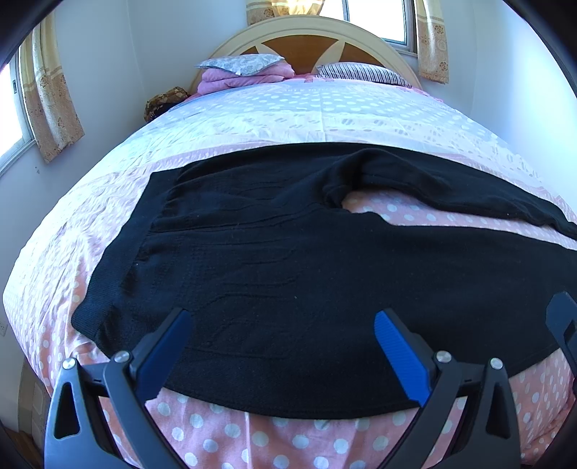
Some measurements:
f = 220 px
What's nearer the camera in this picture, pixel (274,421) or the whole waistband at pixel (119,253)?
That's pixel (274,421).
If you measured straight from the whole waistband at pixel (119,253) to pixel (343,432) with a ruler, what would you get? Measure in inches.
That's roughly 9.9 in.
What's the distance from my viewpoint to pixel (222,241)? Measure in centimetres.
It's 19.3 cm away.
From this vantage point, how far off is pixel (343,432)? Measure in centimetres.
I'd estimate 8.9 cm.
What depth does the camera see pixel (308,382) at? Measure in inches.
4.3 in, roughly.
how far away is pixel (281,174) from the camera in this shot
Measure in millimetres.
Roughly 255 mm.
